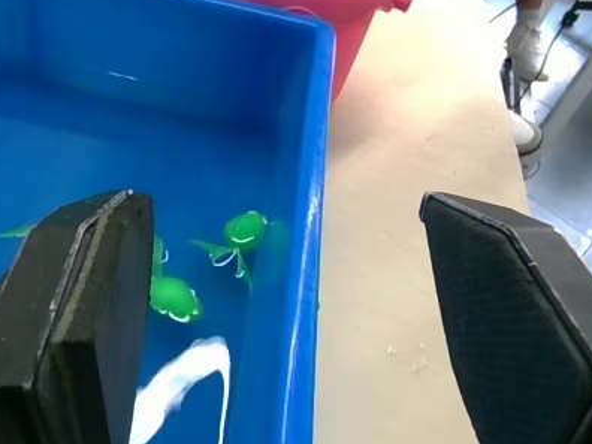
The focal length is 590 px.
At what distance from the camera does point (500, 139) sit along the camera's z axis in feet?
1.375

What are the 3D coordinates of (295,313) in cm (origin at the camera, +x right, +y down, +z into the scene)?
(0.0, 2.7, 17.5)

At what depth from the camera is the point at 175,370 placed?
0.208m

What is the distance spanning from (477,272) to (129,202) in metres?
0.048

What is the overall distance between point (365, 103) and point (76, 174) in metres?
0.215

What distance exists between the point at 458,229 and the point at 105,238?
49mm

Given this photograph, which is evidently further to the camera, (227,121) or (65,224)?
(227,121)

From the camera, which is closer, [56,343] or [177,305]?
[56,343]

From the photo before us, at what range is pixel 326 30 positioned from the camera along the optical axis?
0.942 feet

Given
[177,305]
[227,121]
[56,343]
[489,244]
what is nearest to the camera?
[56,343]

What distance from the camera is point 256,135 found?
0.317 meters

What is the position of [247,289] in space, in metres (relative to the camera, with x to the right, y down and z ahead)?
(-0.020, 0.027, 0.239)

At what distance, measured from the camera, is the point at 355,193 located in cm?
33.5

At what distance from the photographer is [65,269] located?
2.46 inches

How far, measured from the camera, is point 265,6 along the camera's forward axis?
0.292 m

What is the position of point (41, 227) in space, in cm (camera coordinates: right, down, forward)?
(-3.1, 0.1, 6.9)

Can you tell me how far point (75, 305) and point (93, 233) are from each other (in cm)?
1.2

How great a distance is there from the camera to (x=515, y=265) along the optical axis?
70 millimetres

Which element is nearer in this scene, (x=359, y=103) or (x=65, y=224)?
(x=65, y=224)

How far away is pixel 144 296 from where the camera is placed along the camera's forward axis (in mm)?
84

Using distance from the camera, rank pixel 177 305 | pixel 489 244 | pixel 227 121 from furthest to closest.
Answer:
pixel 227 121 > pixel 177 305 > pixel 489 244

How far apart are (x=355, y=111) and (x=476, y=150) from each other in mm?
85

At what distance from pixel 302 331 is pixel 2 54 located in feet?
0.732
